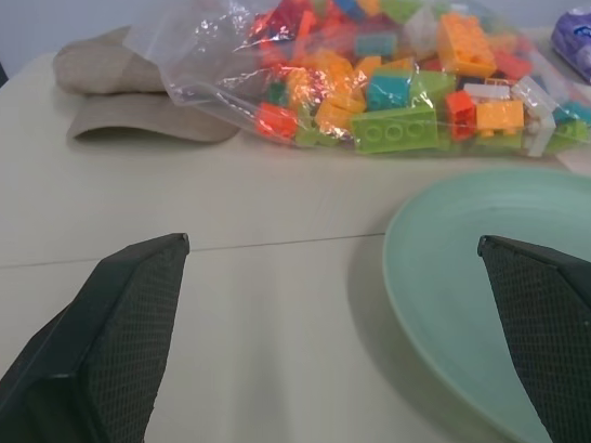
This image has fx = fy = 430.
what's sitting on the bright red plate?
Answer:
nothing visible, and the plate is pale green
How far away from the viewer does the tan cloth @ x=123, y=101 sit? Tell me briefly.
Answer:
13.5 inches or so.
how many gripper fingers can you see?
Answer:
two
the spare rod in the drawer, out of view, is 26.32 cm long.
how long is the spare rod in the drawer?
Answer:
26.32 cm
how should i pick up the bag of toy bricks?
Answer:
gather the loose plastic and lift it gently so the bricks don't spill out.
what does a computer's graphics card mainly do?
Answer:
renders images for the display
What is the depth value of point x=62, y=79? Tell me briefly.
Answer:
Close to 14.8 inches.
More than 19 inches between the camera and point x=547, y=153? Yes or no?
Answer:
no
